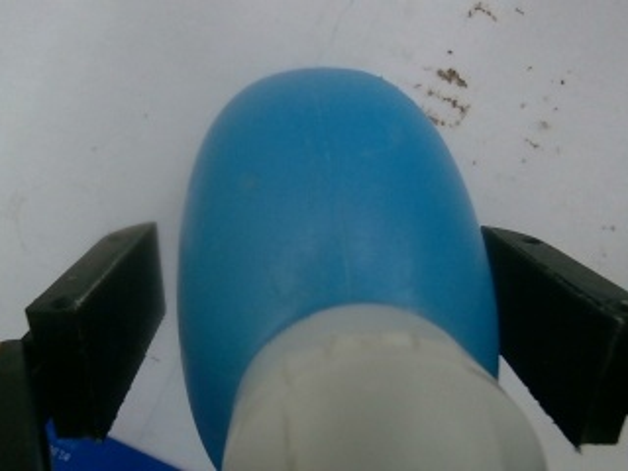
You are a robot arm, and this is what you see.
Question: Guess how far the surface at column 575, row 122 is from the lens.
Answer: about 22.9cm

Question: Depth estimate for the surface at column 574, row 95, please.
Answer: about 22.6cm

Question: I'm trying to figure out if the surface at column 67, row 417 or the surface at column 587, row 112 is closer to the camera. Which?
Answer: the surface at column 67, row 417

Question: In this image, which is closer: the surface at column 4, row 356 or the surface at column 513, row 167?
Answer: the surface at column 4, row 356

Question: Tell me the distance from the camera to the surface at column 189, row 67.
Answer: about 20.6cm

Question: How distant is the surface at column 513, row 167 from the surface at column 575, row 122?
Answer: about 3.8cm

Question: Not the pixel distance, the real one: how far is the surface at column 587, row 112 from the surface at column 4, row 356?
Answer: about 26.3cm

